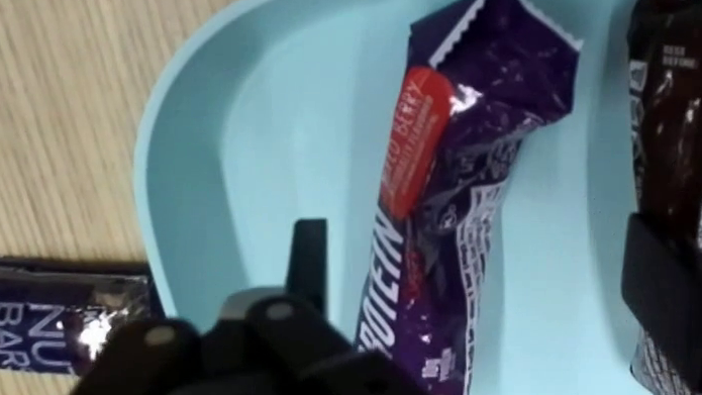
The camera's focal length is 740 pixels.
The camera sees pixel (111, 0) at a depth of 0.216 m.
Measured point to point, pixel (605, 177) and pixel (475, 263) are 0.047 m apart.
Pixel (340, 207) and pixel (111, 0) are 0.092 m apart.
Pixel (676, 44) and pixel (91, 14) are 0.161 m apart.
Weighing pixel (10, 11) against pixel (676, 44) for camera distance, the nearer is pixel (676, 44).
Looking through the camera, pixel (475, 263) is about 0.205 m away.
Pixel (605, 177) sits 0.214 m from the camera.
